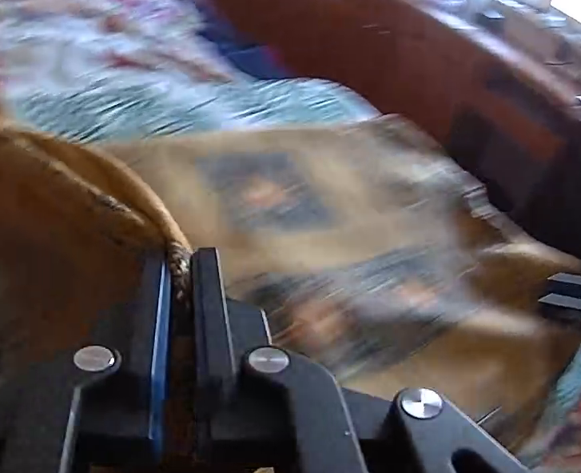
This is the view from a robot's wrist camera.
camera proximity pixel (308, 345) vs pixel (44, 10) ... pixel (308, 345)
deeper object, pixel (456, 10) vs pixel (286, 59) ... pixel (286, 59)
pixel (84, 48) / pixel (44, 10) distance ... 22.9 cm
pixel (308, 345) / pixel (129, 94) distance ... 28.3 cm
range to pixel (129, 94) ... 42.1 cm
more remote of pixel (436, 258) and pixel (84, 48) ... pixel (84, 48)
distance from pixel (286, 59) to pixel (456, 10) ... 69.4 cm
